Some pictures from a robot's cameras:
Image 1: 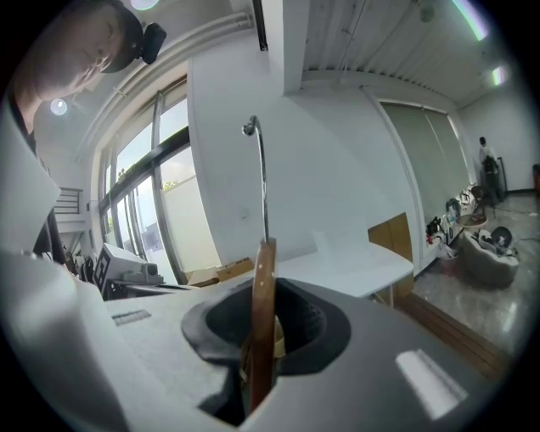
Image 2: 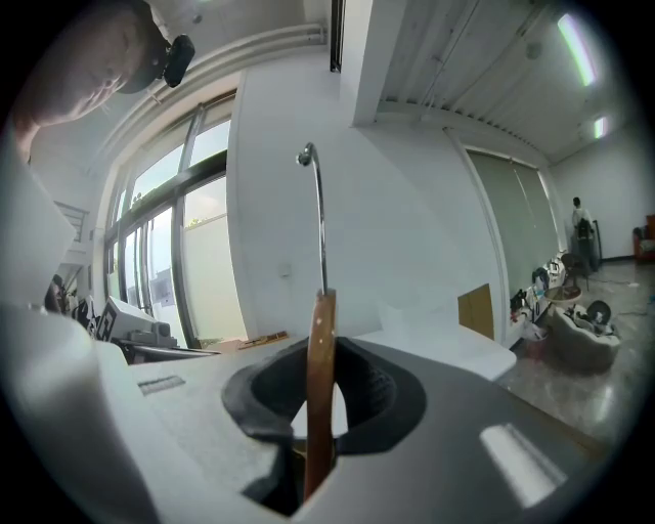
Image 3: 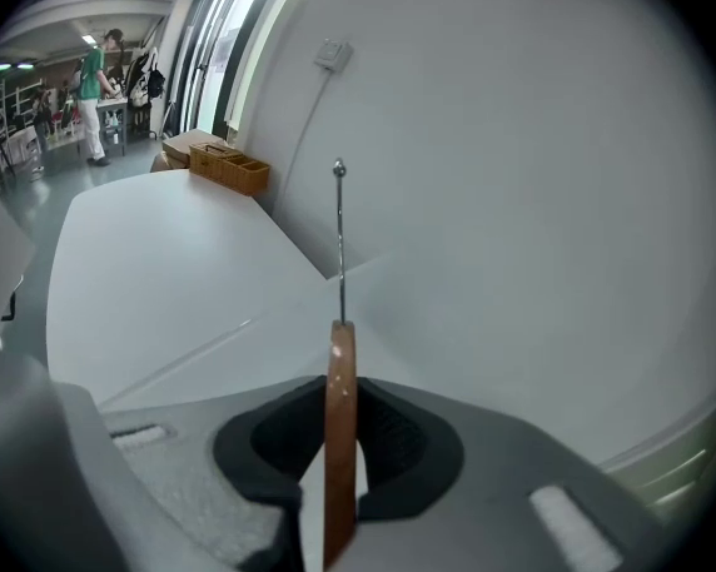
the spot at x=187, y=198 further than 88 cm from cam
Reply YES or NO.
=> NO
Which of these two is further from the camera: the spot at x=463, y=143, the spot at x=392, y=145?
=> The spot at x=392, y=145
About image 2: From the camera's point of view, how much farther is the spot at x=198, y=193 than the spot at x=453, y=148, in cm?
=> 28.0 cm
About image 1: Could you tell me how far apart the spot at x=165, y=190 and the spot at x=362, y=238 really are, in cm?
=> 240.7 cm
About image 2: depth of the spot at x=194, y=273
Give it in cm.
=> 135.6 cm
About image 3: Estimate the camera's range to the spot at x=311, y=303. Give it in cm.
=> 43.2 cm
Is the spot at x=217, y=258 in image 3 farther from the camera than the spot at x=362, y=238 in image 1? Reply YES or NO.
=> NO
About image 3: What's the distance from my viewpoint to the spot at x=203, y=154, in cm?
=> 45.4 cm
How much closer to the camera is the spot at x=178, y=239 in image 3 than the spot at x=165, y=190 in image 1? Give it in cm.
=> 130.1 cm
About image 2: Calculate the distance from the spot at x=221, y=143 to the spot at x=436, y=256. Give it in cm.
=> 275.5 cm
